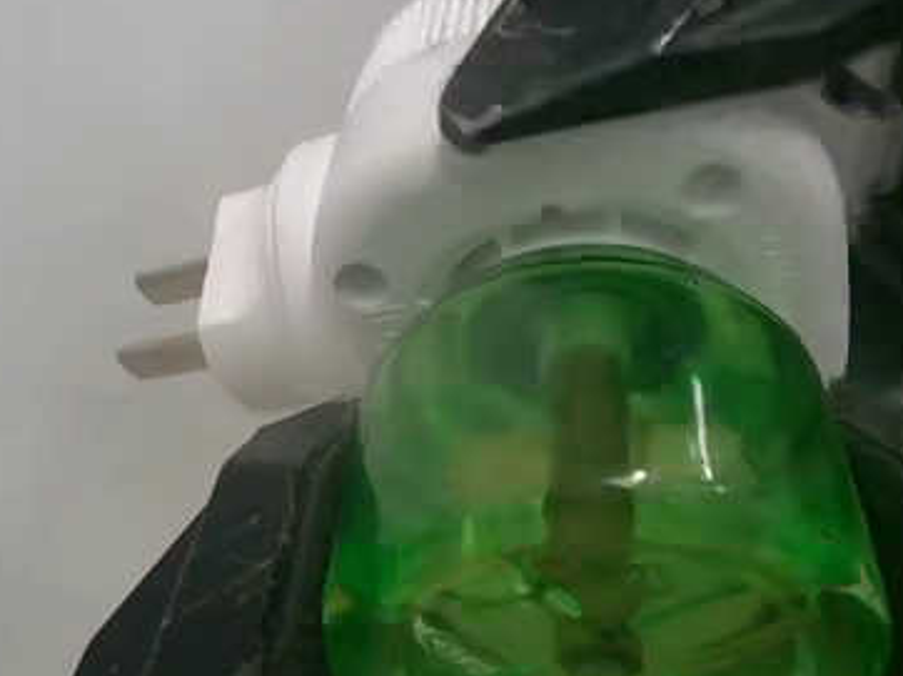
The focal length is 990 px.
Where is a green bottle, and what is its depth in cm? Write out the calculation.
Location: (604, 587)
Edge pixels: (340, 522), (864, 522)
Size in the image = 864 - 340 = 524 px
True size ~ 4.0 cm
Distance = focal length * true size / size in the image = 990 * 4.0 / 524 = 7.6 cm
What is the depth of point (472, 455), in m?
0.075
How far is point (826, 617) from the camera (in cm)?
7.0
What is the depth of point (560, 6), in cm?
8.6
